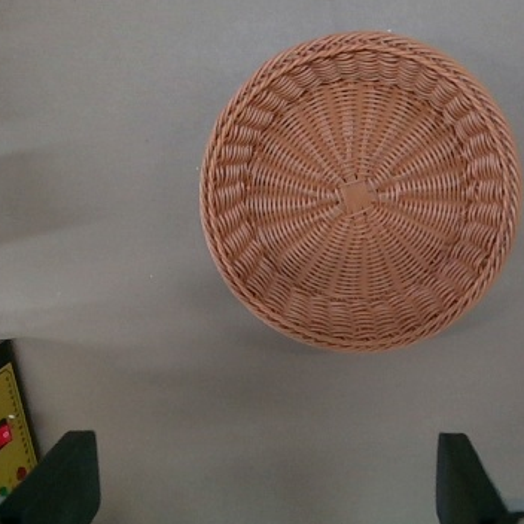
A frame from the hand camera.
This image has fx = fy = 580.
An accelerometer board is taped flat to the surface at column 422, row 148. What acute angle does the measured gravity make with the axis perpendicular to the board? Approximately 3 degrees.
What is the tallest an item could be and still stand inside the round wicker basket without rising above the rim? Approximately 5.0 centimeters.
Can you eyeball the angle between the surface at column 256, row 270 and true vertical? Approximately 35 degrees.
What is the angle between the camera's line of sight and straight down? Approximately 15 degrees.
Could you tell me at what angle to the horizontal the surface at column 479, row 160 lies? Approximately 58 degrees.
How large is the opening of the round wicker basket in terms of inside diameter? Approximately 27.4 centimeters.
